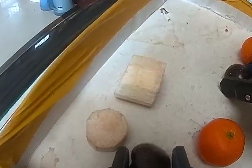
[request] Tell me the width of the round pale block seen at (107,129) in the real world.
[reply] I'd put it at 29 mm.
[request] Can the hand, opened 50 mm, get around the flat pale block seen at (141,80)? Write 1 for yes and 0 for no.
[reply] 1
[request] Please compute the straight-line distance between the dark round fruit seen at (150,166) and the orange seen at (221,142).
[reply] I get 51 mm.
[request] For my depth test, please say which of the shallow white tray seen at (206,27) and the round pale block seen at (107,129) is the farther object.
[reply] Farther: the shallow white tray
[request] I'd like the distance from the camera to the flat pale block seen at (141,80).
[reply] I'd estimate 143 mm.
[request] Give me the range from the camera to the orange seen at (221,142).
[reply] 128 mm or so.
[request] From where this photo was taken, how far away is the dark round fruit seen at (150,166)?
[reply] 111 mm.
